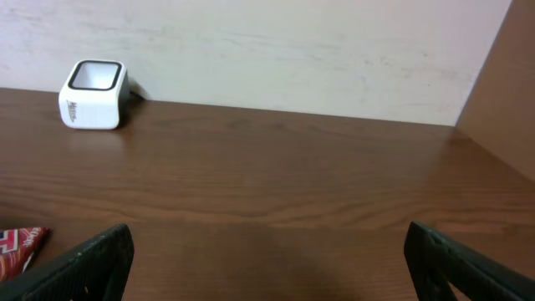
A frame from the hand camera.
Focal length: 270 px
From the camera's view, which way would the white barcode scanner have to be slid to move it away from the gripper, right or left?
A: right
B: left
B
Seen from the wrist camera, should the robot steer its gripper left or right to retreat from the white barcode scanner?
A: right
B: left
A
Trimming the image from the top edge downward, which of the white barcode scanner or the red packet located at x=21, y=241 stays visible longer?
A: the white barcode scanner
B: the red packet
B
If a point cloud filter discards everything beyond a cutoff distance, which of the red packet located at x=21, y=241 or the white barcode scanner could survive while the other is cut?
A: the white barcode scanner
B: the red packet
B
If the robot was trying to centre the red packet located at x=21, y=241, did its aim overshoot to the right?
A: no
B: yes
B
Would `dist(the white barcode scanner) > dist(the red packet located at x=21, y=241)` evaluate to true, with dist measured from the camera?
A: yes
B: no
A
